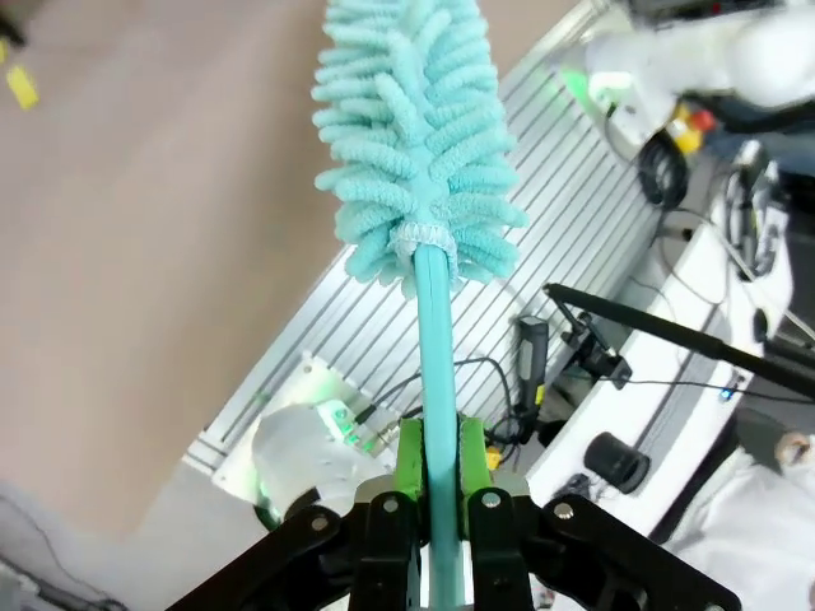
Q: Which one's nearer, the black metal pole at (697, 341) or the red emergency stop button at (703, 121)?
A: The black metal pole
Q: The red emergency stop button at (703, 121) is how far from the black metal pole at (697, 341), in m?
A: 0.583 m
